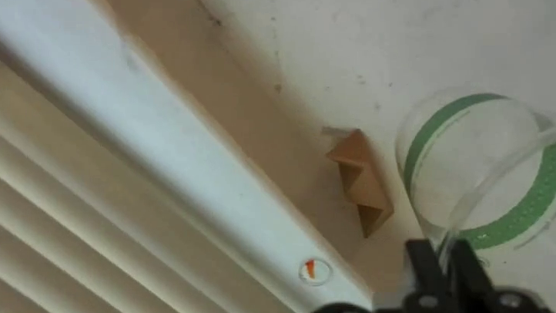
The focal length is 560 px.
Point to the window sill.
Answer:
(158,131)

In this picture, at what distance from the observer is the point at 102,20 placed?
265 mm

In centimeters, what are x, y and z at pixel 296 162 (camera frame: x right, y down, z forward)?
(1.2, 0.4, 36.2)

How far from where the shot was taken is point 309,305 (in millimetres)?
319

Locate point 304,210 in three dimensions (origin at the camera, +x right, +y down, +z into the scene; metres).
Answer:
(0.018, 0.036, 0.372)

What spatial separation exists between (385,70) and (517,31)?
7.5cm

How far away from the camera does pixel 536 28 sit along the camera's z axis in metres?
0.305

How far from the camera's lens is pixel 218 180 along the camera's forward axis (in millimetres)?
291

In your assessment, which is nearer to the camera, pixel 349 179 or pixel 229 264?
pixel 229 264

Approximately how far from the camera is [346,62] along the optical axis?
331 mm

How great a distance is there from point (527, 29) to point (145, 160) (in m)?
0.216

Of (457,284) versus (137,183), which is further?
(137,183)

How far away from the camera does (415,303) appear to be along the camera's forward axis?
0.122m

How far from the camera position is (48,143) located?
277 millimetres

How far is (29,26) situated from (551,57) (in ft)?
0.874

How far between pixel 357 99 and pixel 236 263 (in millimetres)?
120

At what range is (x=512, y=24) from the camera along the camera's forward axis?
30.6 centimetres

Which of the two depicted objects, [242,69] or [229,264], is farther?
[242,69]
